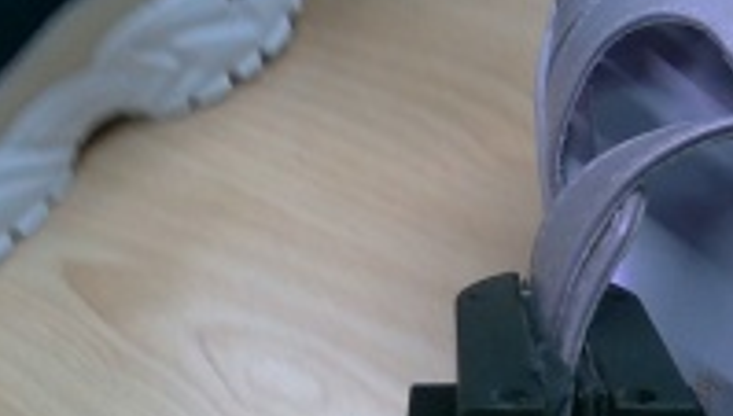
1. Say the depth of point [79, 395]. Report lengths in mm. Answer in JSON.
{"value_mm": 223}
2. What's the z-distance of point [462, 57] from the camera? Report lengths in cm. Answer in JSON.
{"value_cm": 29.0}
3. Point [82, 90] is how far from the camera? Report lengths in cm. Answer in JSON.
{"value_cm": 27.6}
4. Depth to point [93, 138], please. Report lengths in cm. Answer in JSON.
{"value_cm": 29.8}
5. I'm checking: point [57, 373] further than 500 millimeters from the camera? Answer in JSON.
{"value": false}
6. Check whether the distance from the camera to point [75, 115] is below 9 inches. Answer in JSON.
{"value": false}
